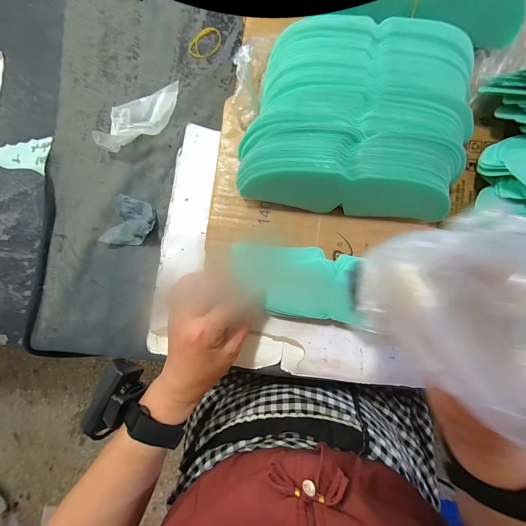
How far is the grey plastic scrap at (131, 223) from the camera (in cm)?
30.4
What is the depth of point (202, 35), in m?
0.32
